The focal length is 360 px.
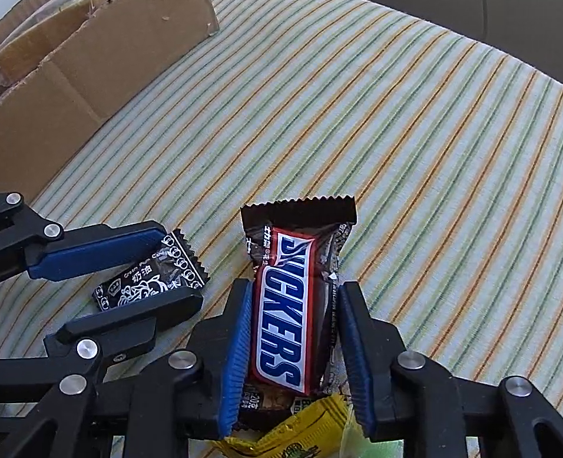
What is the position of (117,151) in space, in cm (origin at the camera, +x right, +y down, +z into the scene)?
(-8.8, -4.0, 17.7)

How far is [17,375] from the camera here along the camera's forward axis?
3.14 inches

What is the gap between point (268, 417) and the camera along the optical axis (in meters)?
0.105

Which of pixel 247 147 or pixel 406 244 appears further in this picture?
pixel 247 147

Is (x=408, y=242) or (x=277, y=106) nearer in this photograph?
(x=408, y=242)

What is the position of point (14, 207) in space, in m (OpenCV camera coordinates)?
(-0.110, -0.006, 0.119)

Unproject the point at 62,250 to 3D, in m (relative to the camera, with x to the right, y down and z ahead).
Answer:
(-0.081, 0.010, 0.117)

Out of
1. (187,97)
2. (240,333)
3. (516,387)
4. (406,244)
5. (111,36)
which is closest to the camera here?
(516,387)

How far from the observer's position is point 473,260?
0.119 metres

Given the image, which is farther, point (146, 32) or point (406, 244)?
point (146, 32)

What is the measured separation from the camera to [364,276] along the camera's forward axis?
12.6cm

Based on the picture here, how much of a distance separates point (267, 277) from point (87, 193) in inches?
4.60

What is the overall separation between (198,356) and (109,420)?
27 mm

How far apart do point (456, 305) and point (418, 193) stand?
0.046m

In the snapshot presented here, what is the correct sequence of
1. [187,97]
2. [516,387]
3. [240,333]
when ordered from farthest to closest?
[187,97] → [240,333] → [516,387]

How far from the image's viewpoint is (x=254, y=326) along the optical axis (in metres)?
0.110

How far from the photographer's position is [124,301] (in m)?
0.130

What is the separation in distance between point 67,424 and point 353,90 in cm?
16.7

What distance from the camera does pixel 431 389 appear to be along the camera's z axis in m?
0.069

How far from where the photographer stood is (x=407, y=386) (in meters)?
0.073

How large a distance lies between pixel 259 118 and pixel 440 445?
14.9 centimetres

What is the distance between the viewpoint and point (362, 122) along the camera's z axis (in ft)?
0.496

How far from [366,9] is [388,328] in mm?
184
